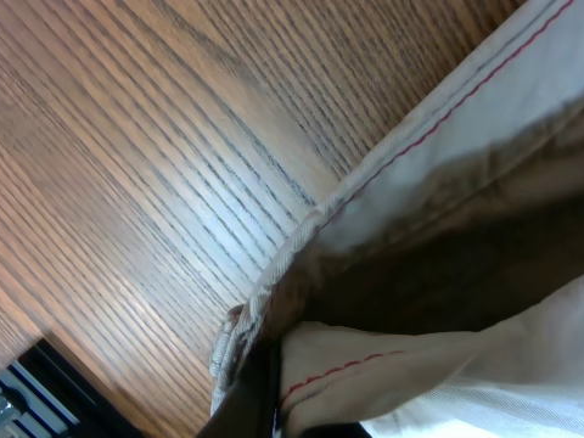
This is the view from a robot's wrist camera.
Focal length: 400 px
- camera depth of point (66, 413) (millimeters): 227
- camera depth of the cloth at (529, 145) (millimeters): 126
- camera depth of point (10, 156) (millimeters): 188
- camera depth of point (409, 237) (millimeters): 144
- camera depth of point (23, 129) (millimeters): 180
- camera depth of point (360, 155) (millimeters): 147
